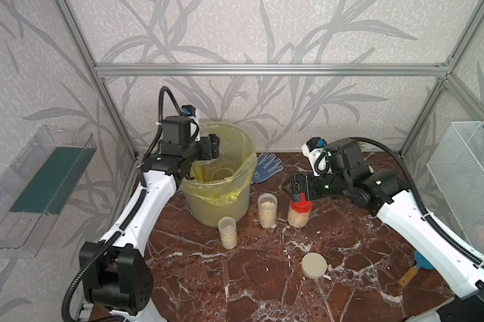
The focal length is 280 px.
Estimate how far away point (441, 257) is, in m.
0.451
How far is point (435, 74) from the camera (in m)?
0.970
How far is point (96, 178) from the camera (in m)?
1.018
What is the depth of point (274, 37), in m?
0.904
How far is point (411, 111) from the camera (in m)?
1.122
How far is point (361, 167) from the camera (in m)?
0.573
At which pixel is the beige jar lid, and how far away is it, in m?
(314, 265), 0.896 m
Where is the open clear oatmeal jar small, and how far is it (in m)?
(228, 231), 0.874 m
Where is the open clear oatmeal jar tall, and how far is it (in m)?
(267, 202), 0.979 m
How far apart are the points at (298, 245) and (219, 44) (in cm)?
71.1
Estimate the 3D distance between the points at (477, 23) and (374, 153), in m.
0.551
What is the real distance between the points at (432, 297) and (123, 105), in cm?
123.5
